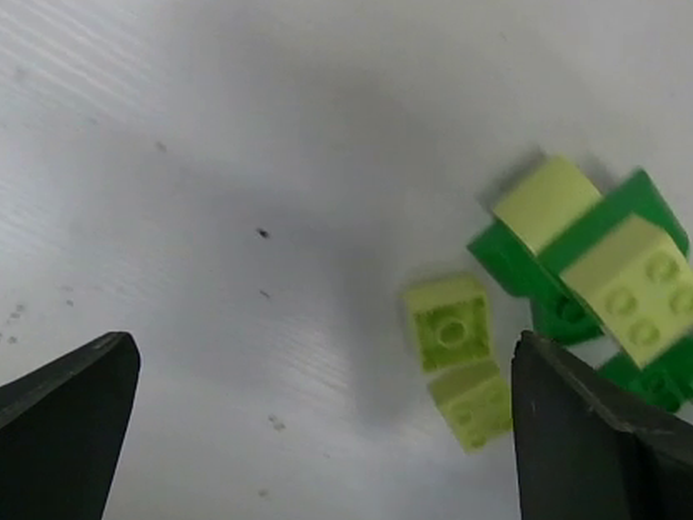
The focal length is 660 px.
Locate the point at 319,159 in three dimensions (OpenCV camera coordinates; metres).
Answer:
(-0.011, -0.038, 0.249)

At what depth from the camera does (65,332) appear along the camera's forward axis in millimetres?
257

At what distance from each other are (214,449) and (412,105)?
0.562 ft

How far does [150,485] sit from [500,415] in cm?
16.1

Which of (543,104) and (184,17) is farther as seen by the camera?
(543,104)

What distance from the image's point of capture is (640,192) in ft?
0.731

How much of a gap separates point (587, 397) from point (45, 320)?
217 mm

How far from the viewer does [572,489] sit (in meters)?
0.103

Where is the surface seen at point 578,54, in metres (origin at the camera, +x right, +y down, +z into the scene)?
(0.088, -0.078, 0.252)

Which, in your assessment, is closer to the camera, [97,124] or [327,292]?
[97,124]

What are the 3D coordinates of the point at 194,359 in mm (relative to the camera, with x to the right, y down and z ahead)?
(-64, 42, 272)

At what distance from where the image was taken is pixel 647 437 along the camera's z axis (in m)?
0.084

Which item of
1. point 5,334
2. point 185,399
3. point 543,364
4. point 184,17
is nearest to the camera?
point 543,364

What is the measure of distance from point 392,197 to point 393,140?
2.3 centimetres

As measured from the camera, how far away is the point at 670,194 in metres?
0.283

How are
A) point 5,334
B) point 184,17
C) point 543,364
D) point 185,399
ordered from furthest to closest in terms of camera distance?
point 185,399
point 5,334
point 184,17
point 543,364

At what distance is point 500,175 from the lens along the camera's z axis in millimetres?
265

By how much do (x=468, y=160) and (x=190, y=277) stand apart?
0.119 m

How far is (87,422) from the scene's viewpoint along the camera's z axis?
11.8 centimetres

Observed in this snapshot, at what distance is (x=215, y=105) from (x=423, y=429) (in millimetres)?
174

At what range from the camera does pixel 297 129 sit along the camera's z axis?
0.243 meters

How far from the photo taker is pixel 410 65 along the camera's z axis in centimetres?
24.2

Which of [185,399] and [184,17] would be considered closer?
[184,17]
